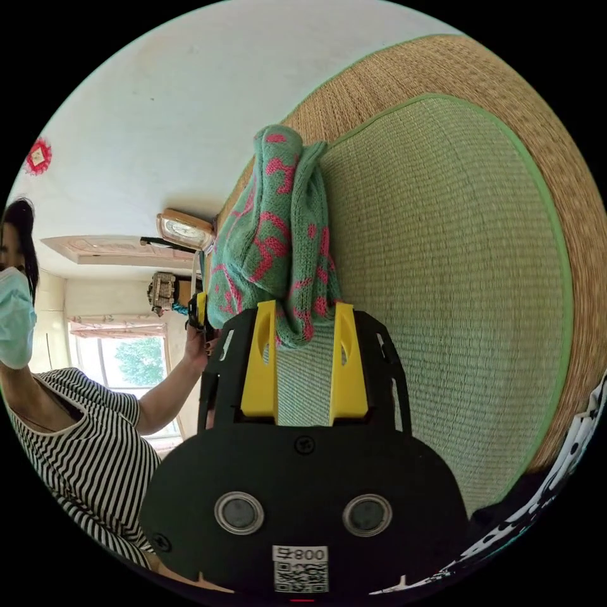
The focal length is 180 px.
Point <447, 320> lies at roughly 11.2 centimeters from the camera.
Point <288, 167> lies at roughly 14.4 centimeters from the camera.
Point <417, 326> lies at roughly 13.1 centimeters from the camera.
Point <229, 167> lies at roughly 46.3 centimeters from the camera.
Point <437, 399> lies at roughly 11.2 centimeters from the camera.
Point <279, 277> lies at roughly 16.6 centimeters from the camera.
